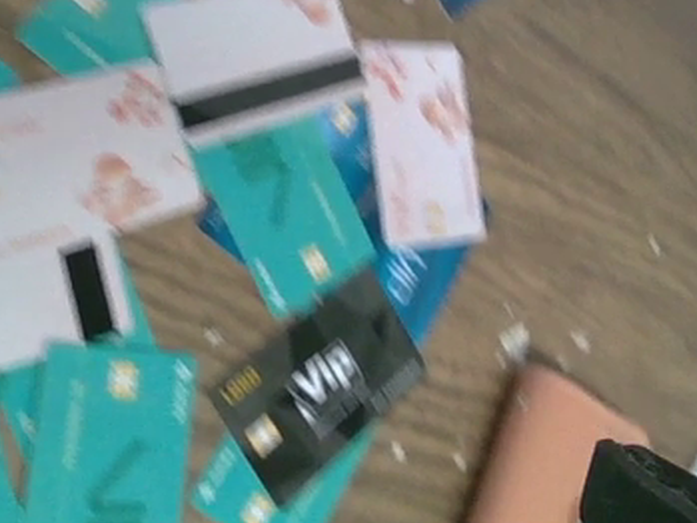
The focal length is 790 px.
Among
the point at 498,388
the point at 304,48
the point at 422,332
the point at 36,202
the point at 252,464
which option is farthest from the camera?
the point at 498,388

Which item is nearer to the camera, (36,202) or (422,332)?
(36,202)

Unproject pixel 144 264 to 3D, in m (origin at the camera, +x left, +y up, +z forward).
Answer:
(0.070, -0.001, 0.264)

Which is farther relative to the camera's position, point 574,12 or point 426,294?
point 574,12

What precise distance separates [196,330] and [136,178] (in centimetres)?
5.7

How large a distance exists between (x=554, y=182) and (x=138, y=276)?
8.34 inches

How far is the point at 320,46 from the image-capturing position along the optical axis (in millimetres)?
311

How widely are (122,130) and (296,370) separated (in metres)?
0.11

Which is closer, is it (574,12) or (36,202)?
(36,202)

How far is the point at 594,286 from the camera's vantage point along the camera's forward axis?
1.294 ft

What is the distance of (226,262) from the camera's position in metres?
0.28

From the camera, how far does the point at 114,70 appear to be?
26.1 centimetres

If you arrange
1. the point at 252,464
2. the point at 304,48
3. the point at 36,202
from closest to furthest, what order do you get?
the point at 36,202 → the point at 252,464 → the point at 304,48

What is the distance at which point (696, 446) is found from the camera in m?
0.43

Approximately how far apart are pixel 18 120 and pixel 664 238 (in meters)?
0.33

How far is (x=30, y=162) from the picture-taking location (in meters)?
0.24

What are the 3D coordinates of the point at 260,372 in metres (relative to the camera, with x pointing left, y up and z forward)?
(0.033, -0.040, 0.288)

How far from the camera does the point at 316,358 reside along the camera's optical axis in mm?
302

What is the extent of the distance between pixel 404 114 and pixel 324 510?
16.2 centimetres

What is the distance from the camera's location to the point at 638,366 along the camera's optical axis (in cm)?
40.9

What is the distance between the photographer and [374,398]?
31.6cm

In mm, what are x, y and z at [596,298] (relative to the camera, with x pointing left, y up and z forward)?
(-117, -17, 395)

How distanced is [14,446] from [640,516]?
0.20 m
